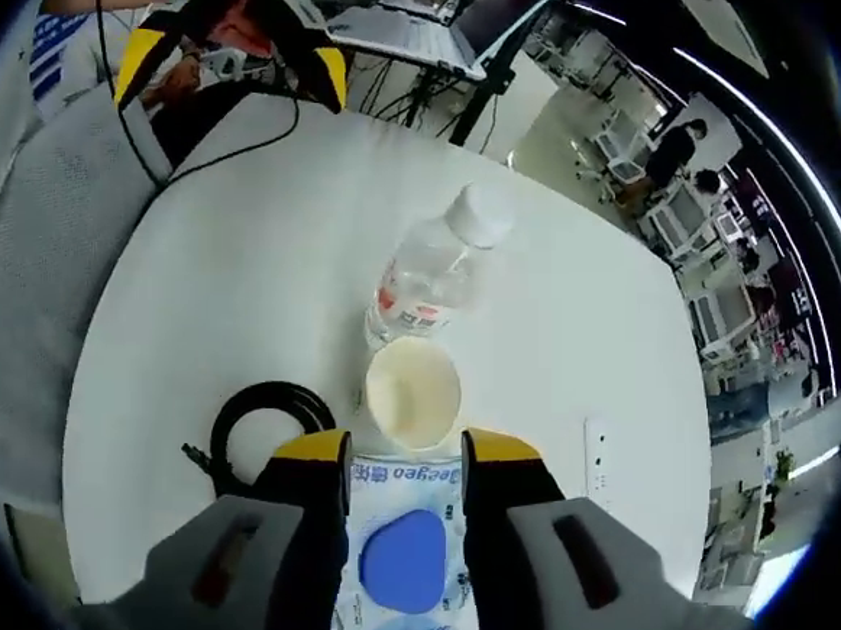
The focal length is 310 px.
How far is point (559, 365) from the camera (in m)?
0.34
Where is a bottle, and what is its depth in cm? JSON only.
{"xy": [433, 275], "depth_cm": 17.5}
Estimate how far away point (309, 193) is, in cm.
34.3
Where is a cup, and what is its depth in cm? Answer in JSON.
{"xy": [410, 380], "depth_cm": 22.2}
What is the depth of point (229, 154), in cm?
33.0
